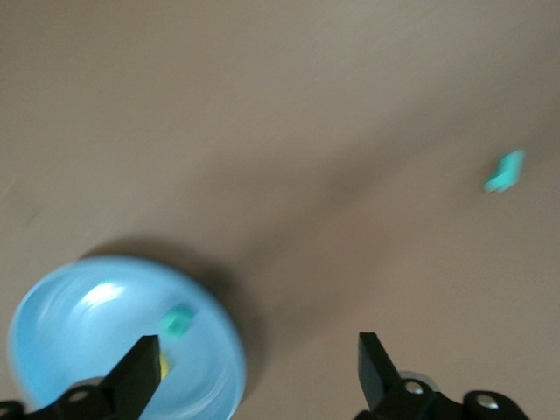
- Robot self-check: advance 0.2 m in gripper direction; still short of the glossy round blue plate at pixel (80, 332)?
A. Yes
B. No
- B
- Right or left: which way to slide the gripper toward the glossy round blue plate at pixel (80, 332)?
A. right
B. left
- B
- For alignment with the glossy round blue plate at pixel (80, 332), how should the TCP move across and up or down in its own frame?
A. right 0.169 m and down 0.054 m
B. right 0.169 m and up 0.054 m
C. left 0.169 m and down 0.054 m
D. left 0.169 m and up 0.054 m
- C
